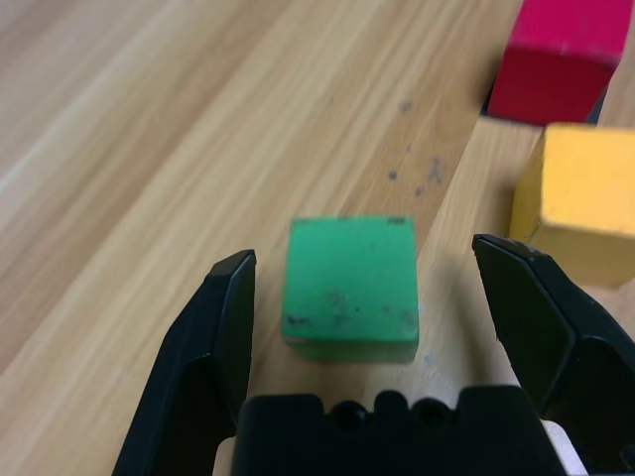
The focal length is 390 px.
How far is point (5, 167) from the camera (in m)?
0.23
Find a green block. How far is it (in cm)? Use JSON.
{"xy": [349, 289], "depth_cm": 12.2}
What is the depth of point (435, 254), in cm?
16.5
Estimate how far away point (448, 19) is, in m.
0.23
